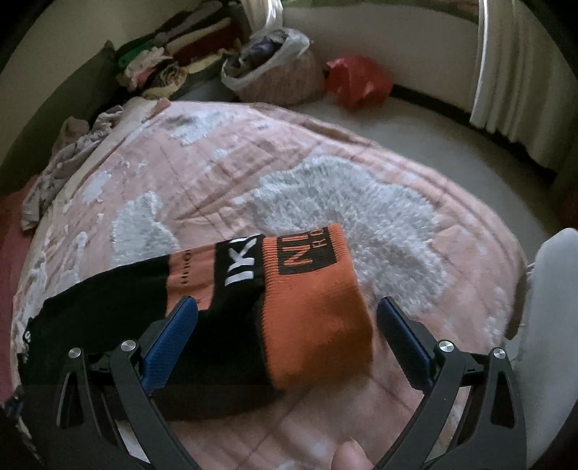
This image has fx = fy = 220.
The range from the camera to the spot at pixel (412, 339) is 6.9 centimeters.
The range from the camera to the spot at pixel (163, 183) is 20.4 centimeters.
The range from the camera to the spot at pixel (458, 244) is 10.6 centimeters.
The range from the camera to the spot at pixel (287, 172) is 16.6 centimeters.
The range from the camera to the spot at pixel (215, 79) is 110.3 centimeters.
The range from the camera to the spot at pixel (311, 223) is 13.8 centimeters.
